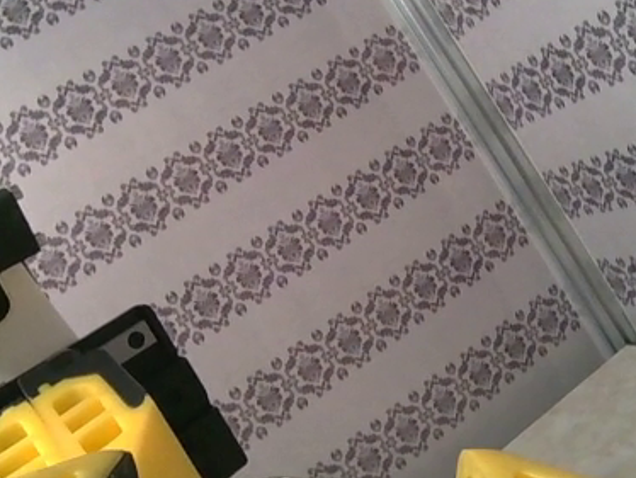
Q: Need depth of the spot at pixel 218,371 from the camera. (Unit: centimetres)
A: 78.4 cm
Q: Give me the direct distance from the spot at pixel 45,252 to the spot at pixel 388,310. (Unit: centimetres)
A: 41.5 cm
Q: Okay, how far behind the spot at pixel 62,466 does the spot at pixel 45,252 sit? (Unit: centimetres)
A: 66.1 cm
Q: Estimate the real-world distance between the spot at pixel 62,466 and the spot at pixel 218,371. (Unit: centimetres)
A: 71.6 cm
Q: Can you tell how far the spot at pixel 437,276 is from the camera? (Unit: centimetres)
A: 86.2 cm
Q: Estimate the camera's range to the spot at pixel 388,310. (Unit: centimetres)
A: 84.3 cm
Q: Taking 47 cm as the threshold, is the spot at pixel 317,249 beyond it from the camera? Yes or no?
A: yes
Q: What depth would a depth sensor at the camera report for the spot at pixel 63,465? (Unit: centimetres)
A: 8.5 cm
